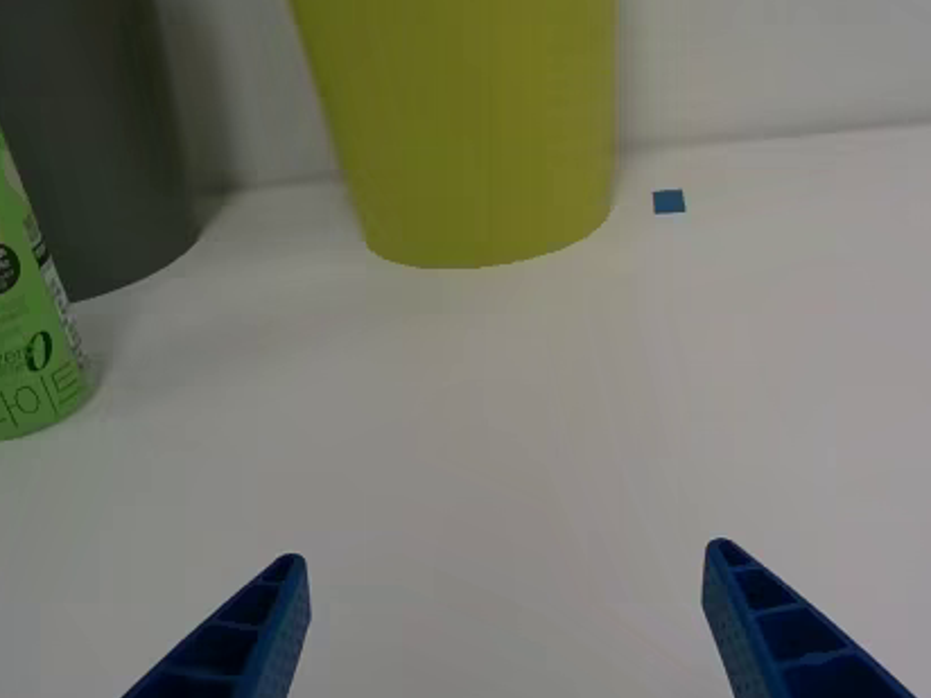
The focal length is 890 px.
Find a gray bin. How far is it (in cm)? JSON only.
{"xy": [71, 86], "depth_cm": 47.2}
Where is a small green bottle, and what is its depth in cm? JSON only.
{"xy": [16, 278], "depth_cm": 37.1}
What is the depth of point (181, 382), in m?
0.420
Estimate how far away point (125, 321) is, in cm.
48.7
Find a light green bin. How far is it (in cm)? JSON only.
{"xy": [455, 23], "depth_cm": 42.4}
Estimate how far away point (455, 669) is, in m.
0.254
